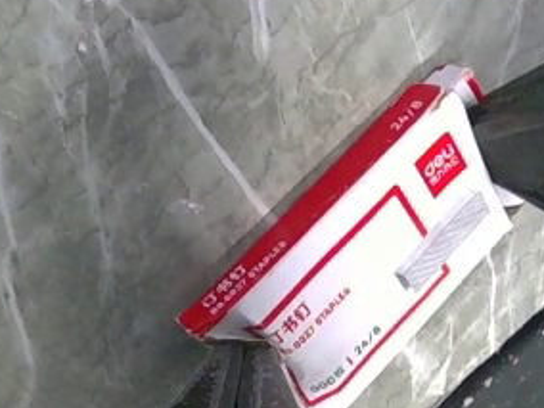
Input: Quick one: depth of point 479,83?
Output: 16.5 cm
Input: How far away from the viewer does point 326,16 sit?
Output: 14.1 cm
Input: the depth at point 426,117?
Output: 14.7 cm
Input: Report the depth value at point 226,20.
Output: 13.1 cm
Input: Taking depth into account, what's the distance between point 426,117 and point 479,83?
Output: 2.5 cm
Input: Estimate the distance that separates point 169,165 and point 370,179.
Output: 3.9 cm
